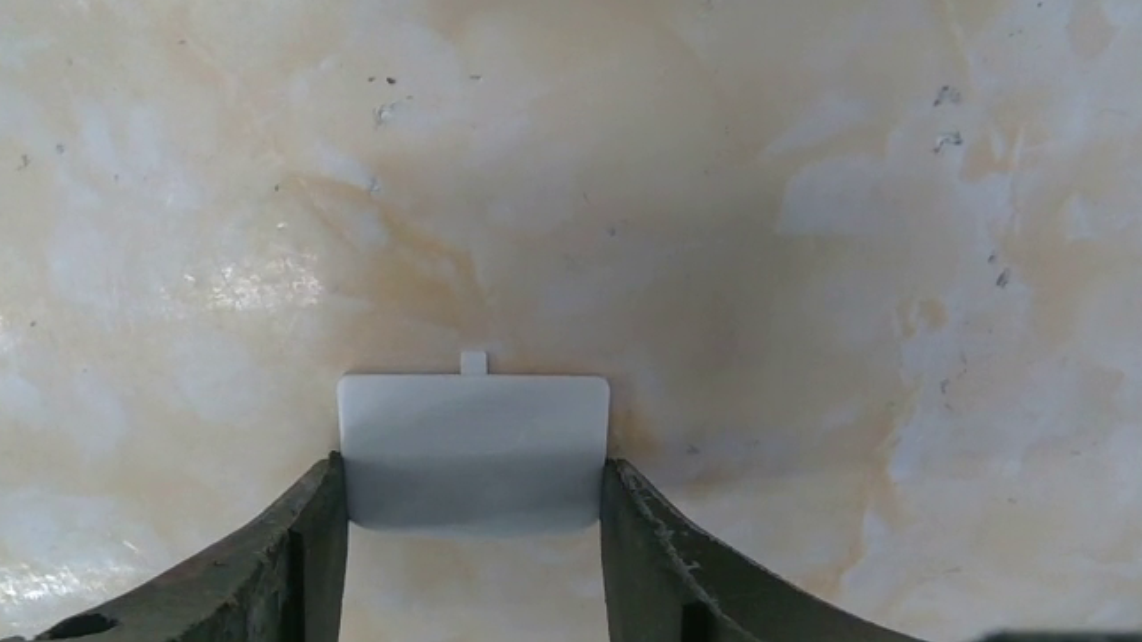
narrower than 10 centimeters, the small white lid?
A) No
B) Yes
B

